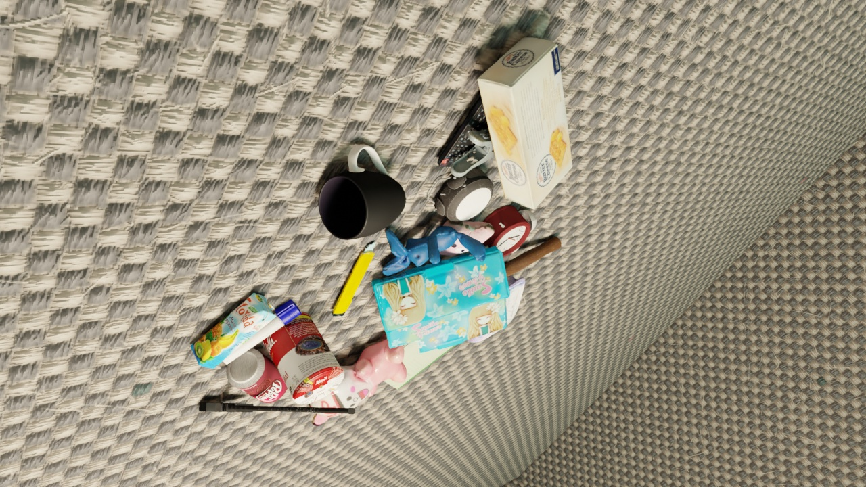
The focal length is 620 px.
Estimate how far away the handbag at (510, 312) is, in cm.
131.0
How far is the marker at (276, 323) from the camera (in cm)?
94.2
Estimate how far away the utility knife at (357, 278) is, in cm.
99.8
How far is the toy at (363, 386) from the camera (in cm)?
119.2
